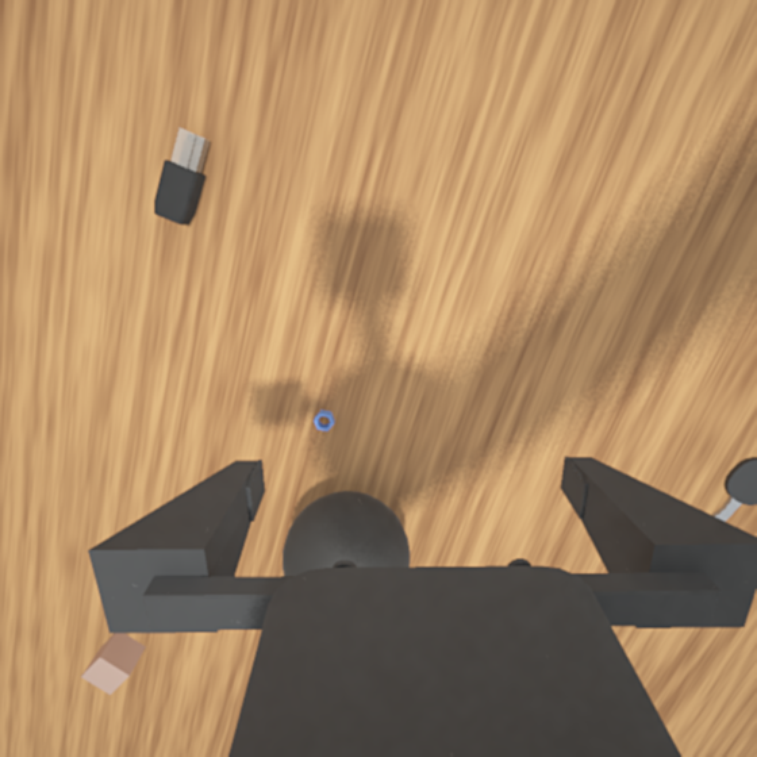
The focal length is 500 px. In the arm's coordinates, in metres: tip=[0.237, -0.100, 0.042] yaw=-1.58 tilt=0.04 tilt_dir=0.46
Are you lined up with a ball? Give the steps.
Ball: at (345, 534)
Going straight down, the gripper lands at: (401, 361)
Gap right in the image ≈ -0.027 m
Gap up in the image ≈ -0.069 m
Image right, in the arm's axes = (cos(yaw), sin(yaw)) = (cos(-1.58), sin(-1.58)) = (-0.009, -1.000)
Image up, in the arm's axes = (-sin(yaw), cos(yaw)) = (1.000, -0.009)
Move = gap right × image right + gap up × image up = -0.027 × (-0.009, -1.000) + (-0.069) × (1.000, -0.009) = (-0.069, 0.028) m
Goal = tip + move = (0.237, -0.100) + (-0.069, 0.028) = (0.168, -0.072) m
Distance to move = √((-0.069)² + 0.028²) = 0.074 m
Lined up (within 0.02 m)? 0.074 ≥ 0.02, so no
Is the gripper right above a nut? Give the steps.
Nut: at (323, 426)
Going straight down, the gripper lands at: (401, 361)
Gap right in the image ≈ -0.043 m
Gap up in the image ≈ -0.035 m
Image right, in the arm's axes = (cos(yaw), sin(yaw)) = (cos(-1.58), sin(-1.58)) = (-0.009, -1.000)
Image up, in the arm's axes = (-sin(yaw), cos(yaw)) = (1.000, -0.009)
Move = gap right × image right + gap up × image up = -0.043 × (-0.009, -1.000) + (-0.035) × (1.000, -0.009) = (-0.035, 0.043) m
Goal = tip + move = (0.237, -0.100) + (-0.035, 0.043) = (0.202, -0.057) m
Distance to move = √((-0.035)² + 0.043²) = 0.055 m
Lined up (within 0.02 m)? 0.055 ≥ 0.02, so no
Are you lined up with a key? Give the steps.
Key: at (740, 487)
Going straight down, the gripper lands at: (401, 361)
Gap right in the image ≈ 0.190 m
Gap up in the image ≈ -0.072 m
Image right, in the arm's axes = (cos(yaw), sin(yaw)) = (cos(-1.58), sin(-1.58)) = (-0.009, -1.000)
Image up, in the arm's axes = (-sin(yaw), cos(yaw)) = (1.000, -0.009)
Move = gap right × image right + gap up × image up = 0.190 × (-0.009, -1.000) + (-0.072) × (1.000, -0.009) = (-0.074, -0.189) m
Goal = tip + move = (0.237, -0.100) + (-0.074, -0.189) = (0.163, -0.289) m
Distance to move = √((-0.074)² + (-0.189)²) = 0.203 m
Lined up (within 0.02 m)? 0.203 ≥ 0.02, so no
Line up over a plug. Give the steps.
Plug: at (181, 179)
Going straight down, the gripper lands at: (401, 361)
Gap right in the image ≈ -0.100 m
Gap up in the image ≈ 0.090 m
Image right, in the arm's axes = (cos(yaw), sin(yaw)) = (cos(-1.58), sin(-1.58)) = (-0.009, -1.000)
Image up, in the arm's axes = (-sin(yaw), cos(yaw)) = (1.000, -0.009)
Move = gap right × image right + gap up × image up = -0.100 × (-0.009, -1.000) + 0.090 × (1.000, -0.009) = (0.091, 0.099) m
Goal = tip + move = (0.237, -0.100) + (0.091, 0.099) = (0.328, -0.001) m
Distance to move = √(0.091² + 0.099²) = 0.134 m
Lined up already (within 0.02 m)? 0.134 ≥ 0.02, so no
